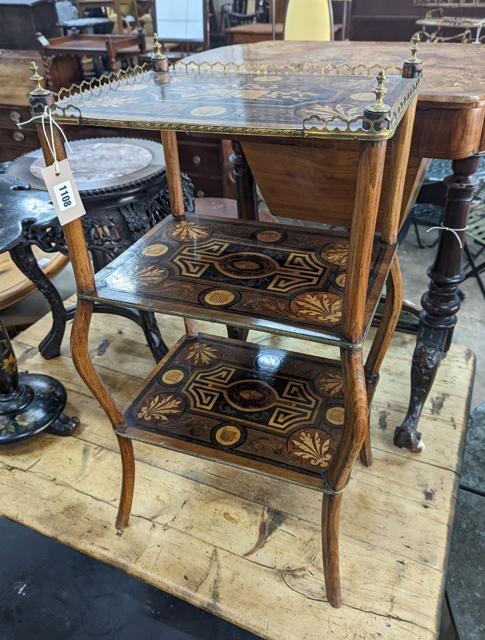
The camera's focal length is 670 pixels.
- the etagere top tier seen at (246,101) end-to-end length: 0.471 metres
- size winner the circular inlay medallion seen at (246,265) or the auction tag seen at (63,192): the circular inlay medallion
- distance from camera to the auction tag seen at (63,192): 0.856 metres
